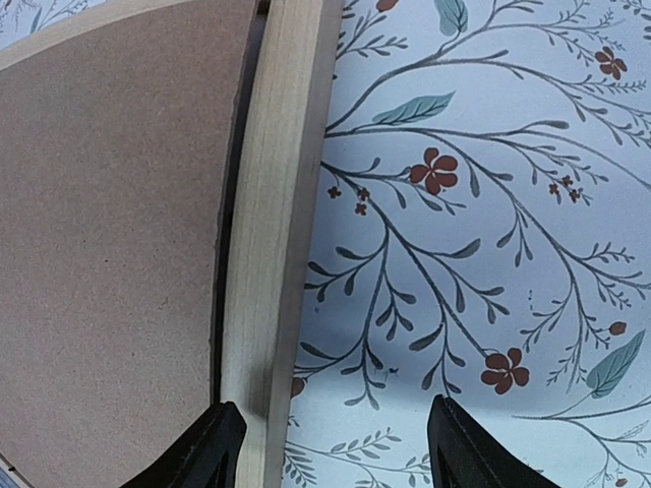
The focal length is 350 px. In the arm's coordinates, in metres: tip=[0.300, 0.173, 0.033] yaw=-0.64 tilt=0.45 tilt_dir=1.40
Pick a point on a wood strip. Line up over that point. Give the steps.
Wood strip: at (286, 126)
Spot straight below the gripper: (347, 381)
Gap right in the picture: about -0.015 m
Gap up in the picture: about 0.089 m
Picture right, in the arm's axes = (cos(yaw), sin(yaw)) = (cos(-0.64), sin(-0.64)) = (0.802, -0.597)
Picture up, in the arm's axes = (-sin(yaw), cos(yaw)) = (0.597, 0.802)
Move = gap right * picture right + gap up * picture up = -0.015 * (0.802, -0.597) + 0.089 * (0.597, 0.802) = (0.041, 0.080) m
Goal = tip + move = (0.300, 0.173) + (0.041, 0.080) = (0.341, 0.253) m
Distance to move = sqrt(0.041^2 + 0.080^2) = 0.090 m
Lined up already (within 0.02 m)? 0.090 >= 0.02, so no
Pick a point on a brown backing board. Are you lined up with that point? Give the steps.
Brown backing board: at (116, 121)
Spot straight below the gripper: (347, 381)
Gap right in the picture: about -0.093 m
Gap up in the picture: about 0.104 m
Picture right, in the arm's axes = (cos(yaw), sin(yaw)) = (cos(-0.64), sin(-0.64)) = (0.802, -0.597)
Picture up, in the arm's axes = (-sin(yaw), cos(yaw)) = (0.597, 0.802)
Move = gap right * picture right + gap up * picture up = -0.093 * (0.802, -0.597) + 0.104 * (0.597, 0.802) = (-0.012, 0.139) m
Goal = tip + move = (0.300, 0.173) + (-0.012, 0.139) = (0.288, 0.312) m
Distance to move = sqrt((-0.012)^2 + 0.139^2) = 0.140 m
Lined up (within 0.02 m)? 0.140 >= 0.02, so no
